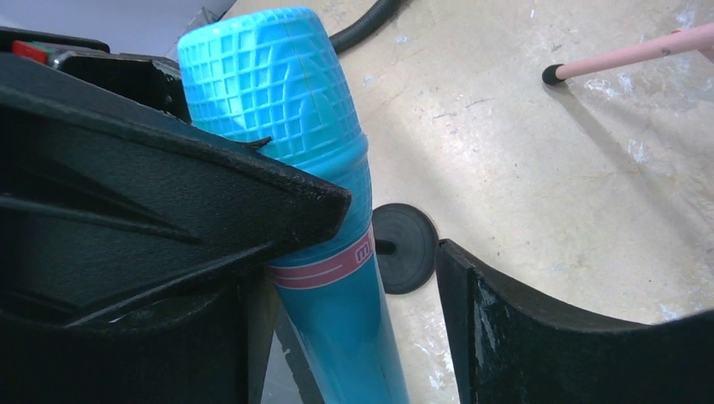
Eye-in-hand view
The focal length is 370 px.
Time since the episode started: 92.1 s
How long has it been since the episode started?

It has been 92.1 seconds since the episode started.

farther from camera: the spot at [191, 347] than the spot at [476, 266]? Reply YES or NO.

NO

From this vantage point, how far off is the cyan toy microphone at [337, 337], in cm?

The estimated depth of the cyan toy microphone at [337, 337] from the camera is 11.4 cm.

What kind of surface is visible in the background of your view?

A pale, scuffed floor

which is deeper the spot at [655, 71] or the spot at [212, 246]

As for the spot at [655, 71] and the spot at [212, 246], the farther away is the spot at [655, 71].

Tell me the distance from the camera to the spot at [503, 135]. Answer in cm.

The spot at [503, 135] sits 40.7 cm from the camera.

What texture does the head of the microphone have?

The head is covered in a raised grid pattern.

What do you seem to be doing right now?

Gripping a blue toy microphone

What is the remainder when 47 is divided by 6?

The remainder is 5.

